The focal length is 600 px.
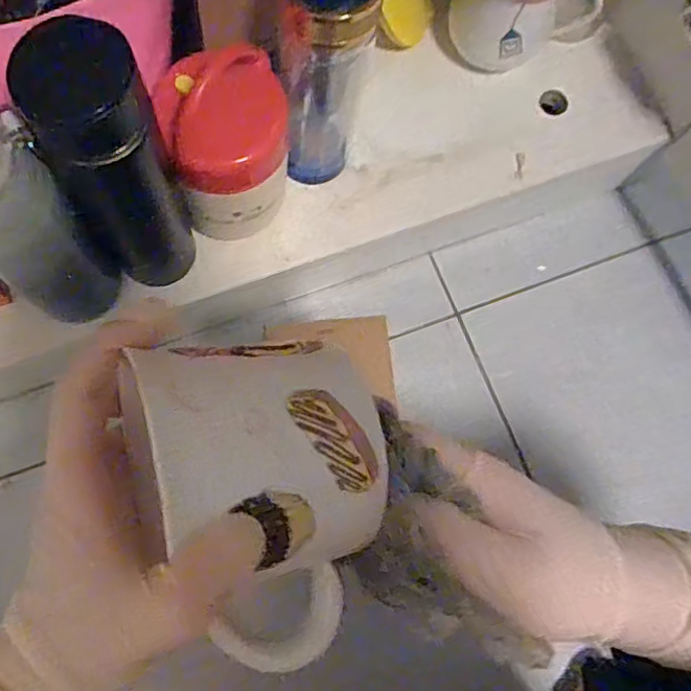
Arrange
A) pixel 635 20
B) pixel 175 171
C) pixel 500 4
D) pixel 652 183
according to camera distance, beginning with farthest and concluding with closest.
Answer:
pixel 652 183 > pixel 635 20 > pixel 500 4 > pixel 175 171

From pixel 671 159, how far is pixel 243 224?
0.437 m

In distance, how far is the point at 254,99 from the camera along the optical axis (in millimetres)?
423

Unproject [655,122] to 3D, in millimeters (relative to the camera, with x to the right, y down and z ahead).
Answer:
(298, -215, 632)

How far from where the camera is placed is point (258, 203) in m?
0.472

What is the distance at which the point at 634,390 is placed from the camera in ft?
2.103

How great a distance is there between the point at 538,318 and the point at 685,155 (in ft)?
0.652

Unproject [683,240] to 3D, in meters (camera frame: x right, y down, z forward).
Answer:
(0.346, -0.107, 0.672)

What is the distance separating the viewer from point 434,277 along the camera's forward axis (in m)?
0.658

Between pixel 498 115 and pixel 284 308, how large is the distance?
0.277 meters

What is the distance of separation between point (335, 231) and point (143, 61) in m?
0.233

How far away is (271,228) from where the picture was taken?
0.533 m

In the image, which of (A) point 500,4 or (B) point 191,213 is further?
(A) point 500,4

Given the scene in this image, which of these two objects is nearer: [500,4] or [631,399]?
[500,4]

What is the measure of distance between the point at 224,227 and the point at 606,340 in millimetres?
405

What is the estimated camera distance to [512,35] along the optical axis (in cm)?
55.9

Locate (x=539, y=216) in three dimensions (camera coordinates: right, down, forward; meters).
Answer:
(0.206, -0.137, 0.684)

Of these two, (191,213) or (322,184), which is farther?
(322,184)

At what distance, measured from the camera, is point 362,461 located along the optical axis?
0.208m

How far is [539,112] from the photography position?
24.05 inches

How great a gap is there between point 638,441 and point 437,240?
0.938 ft

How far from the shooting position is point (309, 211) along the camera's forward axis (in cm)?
54.7

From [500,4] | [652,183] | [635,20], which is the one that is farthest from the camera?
[652,183]
